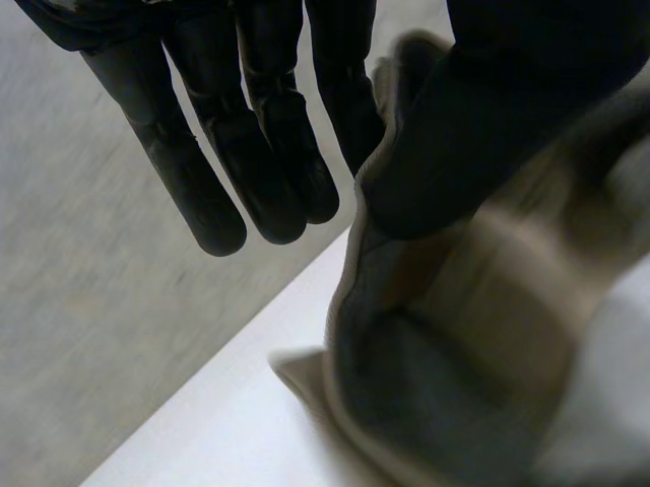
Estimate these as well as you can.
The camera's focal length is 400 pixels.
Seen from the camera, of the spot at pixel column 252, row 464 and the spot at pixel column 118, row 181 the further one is the spot at pixel column 118, row 181.
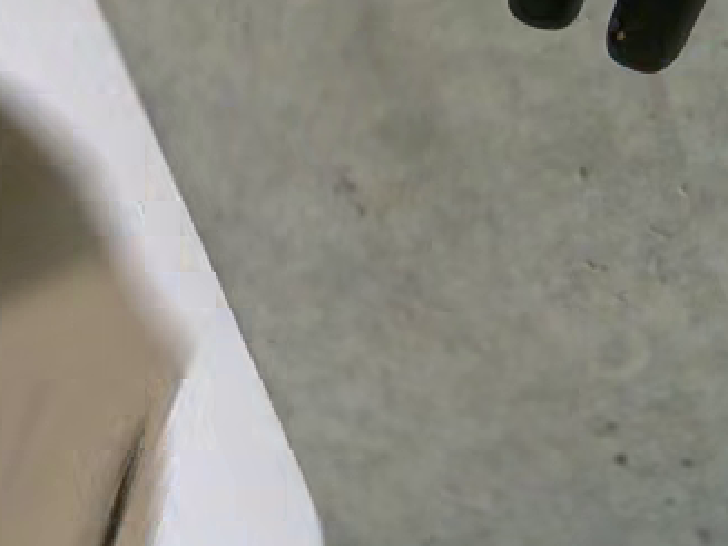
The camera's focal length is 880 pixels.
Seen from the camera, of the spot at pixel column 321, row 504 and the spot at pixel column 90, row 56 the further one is the spot at pixel column 321, row 504.
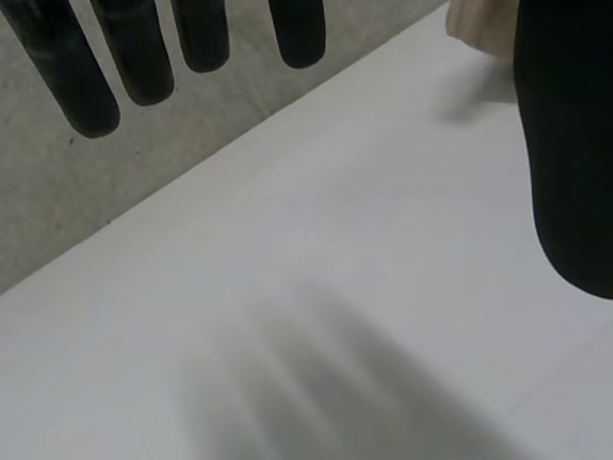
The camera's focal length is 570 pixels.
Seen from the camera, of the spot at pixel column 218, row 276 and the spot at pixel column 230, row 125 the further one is the spot at pixel column 230, row 125.
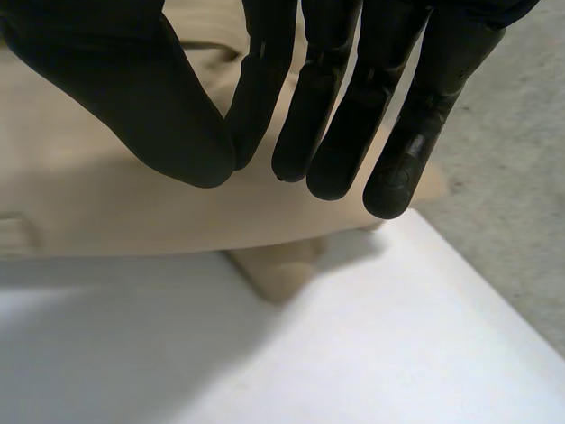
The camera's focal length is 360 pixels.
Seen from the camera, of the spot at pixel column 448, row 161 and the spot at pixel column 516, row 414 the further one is the spot at pixel column 448, row 161.
